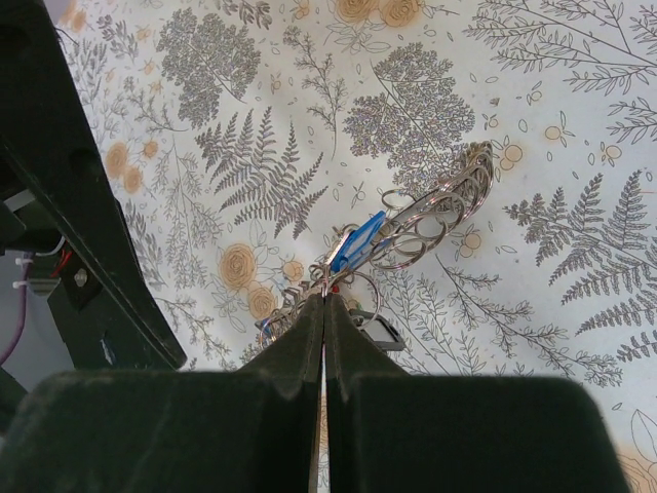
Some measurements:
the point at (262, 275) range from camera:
33cm
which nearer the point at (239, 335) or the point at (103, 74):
the point at (239, 335)
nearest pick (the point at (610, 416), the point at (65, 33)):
the point at (610, 416)
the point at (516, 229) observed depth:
25cm
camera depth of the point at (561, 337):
23cm
